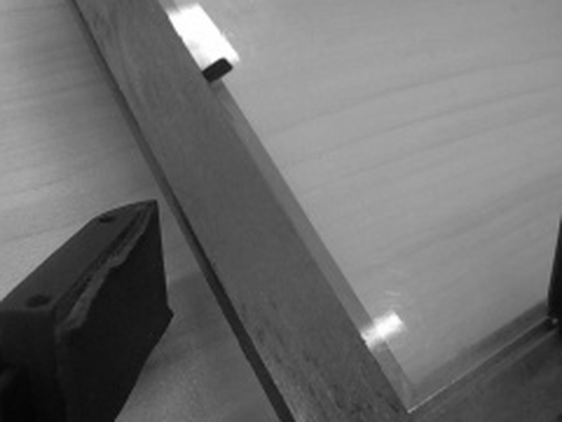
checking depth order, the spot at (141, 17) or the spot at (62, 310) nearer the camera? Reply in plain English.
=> Should be the spot at (62, 310).
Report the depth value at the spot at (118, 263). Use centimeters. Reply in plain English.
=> I'd say 7.4 centimetres.
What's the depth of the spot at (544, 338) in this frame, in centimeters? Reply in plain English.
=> That's 8.7 centimetres.
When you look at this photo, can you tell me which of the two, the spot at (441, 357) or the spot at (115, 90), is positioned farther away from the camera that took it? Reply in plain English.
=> My answer is the spot at (441, 357).
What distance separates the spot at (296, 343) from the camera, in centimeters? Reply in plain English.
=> Depth: 7.6 centimetres.
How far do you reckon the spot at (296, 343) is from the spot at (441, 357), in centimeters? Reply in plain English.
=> ~7.0 centimetres
